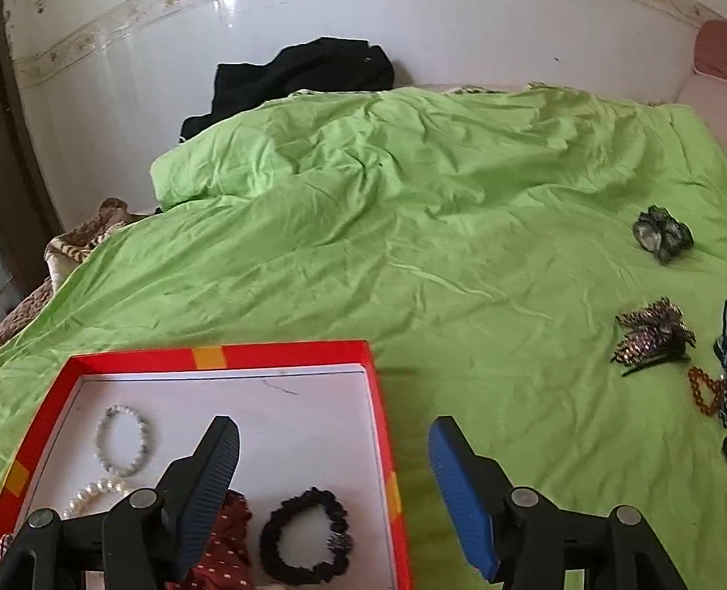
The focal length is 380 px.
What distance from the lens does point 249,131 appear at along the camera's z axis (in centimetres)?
52.3

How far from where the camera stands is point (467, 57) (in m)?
0.69

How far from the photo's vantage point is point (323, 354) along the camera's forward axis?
0.28m

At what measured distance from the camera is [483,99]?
0.51 m

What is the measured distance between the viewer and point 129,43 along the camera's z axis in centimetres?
63.7

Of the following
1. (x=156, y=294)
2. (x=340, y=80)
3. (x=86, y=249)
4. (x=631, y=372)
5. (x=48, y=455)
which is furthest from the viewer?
(x=340, y=80)

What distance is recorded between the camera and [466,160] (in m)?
0.50

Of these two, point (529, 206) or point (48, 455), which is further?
point (529, 206)

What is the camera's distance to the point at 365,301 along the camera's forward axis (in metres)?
0.36

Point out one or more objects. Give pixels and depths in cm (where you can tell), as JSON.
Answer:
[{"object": "black scrunchie", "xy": [305, 535], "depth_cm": 17.1}, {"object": "maroon dotted scrunchie", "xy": [222, 584], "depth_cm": 11.1}, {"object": "pale bead bracelet", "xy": [125, 440]}, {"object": "red box", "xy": [375, 408], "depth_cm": 23.5}, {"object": "pearl bracelet", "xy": [94, 495]}, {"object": "black garment", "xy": [302, 77], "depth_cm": 58.0}]

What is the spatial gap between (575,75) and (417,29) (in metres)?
0.39

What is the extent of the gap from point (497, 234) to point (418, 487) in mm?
331

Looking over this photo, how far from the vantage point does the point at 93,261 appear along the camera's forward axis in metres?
0.43

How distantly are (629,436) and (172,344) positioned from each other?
1.276 ft

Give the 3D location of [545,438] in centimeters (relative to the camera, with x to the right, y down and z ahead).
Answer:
(12.4, 9.3, 21.8)

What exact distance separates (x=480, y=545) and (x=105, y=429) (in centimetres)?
27.6

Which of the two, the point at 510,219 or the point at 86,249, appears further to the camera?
the point at 86,249

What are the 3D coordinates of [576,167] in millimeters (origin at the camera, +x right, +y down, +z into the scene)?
(328, -201, 489)
